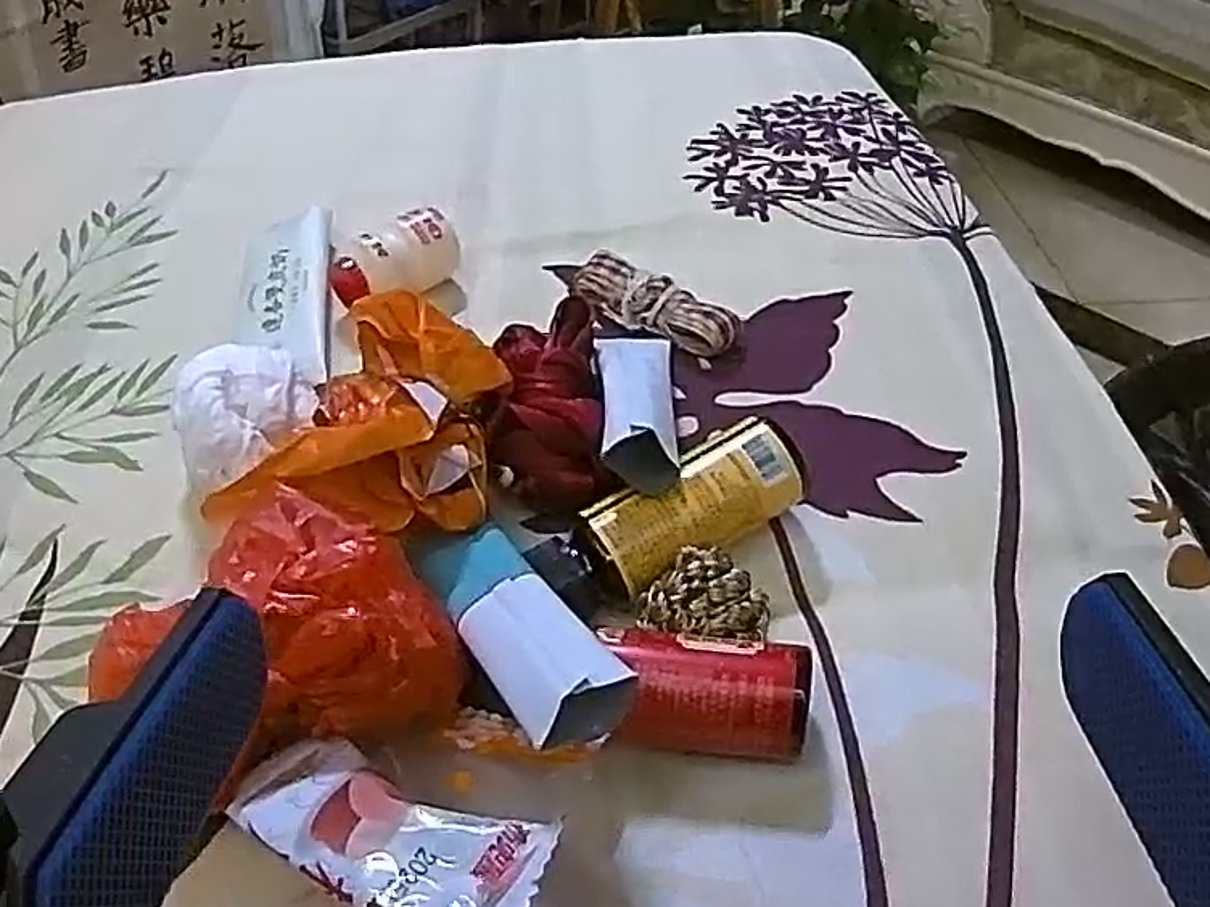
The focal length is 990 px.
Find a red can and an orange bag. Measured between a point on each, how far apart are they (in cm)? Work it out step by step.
Red can: at (707, 692), depth ≈ 18.1 cm
Orange bag: at (385, 460), depth ≈ 20.5 cm
Difference in the image plane ≈ 8.0 cm
Depth difference = 20.5 − 18.1 = 2.4 cm
Total distance = √(difference in the image plane² + depth difference²) = √(8.0² + 2.4²) = 8.4 cm
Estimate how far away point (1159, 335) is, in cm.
133.6
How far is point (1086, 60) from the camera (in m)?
1.487
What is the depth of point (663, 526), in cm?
21.4
